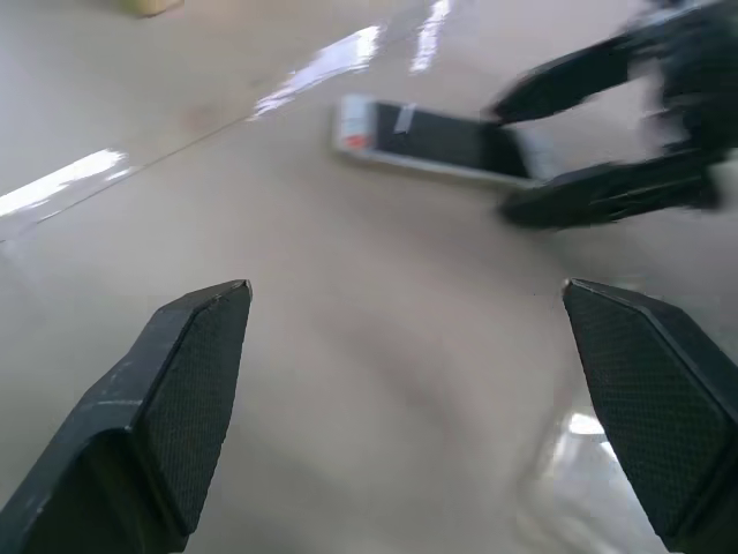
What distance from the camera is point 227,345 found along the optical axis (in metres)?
0.087

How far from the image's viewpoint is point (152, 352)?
65 millimetres

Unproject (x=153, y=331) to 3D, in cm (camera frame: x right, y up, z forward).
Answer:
(-3.3, -0.8, 6.9)

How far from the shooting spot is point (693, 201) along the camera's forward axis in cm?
17.9

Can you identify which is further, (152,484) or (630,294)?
(630,294)

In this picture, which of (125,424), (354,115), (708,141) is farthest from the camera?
(354,115)

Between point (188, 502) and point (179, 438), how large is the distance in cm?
1.1

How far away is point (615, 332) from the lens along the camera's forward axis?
0.261ft

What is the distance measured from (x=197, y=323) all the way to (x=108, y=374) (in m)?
0.015

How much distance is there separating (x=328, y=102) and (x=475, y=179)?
0.088m

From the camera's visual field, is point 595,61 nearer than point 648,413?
No

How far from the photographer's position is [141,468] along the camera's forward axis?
5.7 cm

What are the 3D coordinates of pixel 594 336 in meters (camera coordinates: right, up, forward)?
(0.043, -0.011, 0.087)

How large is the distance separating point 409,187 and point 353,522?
0.483 feet

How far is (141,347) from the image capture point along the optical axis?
0.216 ft

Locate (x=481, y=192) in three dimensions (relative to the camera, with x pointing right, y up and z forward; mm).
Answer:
(55, 43, 223)

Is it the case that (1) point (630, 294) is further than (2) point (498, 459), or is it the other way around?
(2) point (498, 459)

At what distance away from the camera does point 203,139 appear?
208 millimetres

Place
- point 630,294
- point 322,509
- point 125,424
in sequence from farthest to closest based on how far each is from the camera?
1. point 322,509
2. point 630,294
3. point 125,424

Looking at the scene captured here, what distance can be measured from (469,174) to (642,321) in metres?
0.158

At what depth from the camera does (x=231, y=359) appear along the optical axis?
0.089 meters

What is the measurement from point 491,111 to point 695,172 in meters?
0.109

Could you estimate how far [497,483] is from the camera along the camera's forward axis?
13.1 cm
